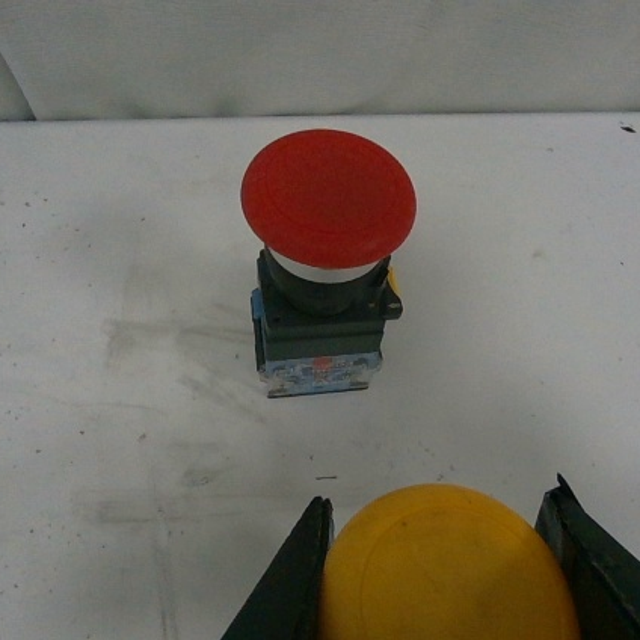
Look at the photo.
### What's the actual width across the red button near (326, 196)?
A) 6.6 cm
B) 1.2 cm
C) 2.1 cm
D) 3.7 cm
D) 3.7 cm

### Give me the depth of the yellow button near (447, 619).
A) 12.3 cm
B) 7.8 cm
B) 7.8 cm

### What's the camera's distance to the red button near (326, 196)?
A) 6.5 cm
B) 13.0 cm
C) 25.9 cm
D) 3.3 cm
B) 13.0 cm

